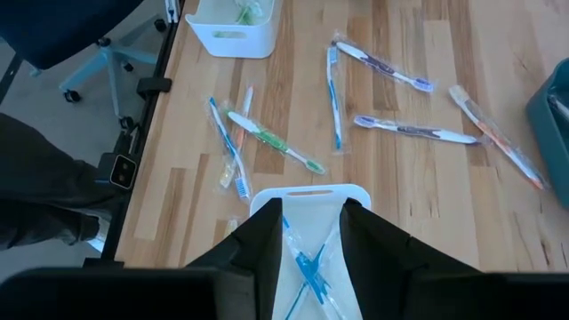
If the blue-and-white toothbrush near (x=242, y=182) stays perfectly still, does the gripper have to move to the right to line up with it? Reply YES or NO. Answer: NO
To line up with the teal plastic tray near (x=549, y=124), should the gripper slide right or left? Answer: right
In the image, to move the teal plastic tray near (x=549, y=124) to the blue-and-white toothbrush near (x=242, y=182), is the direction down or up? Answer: down
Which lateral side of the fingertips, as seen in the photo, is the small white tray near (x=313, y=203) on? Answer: right
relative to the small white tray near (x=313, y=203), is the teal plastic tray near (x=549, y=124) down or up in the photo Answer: up
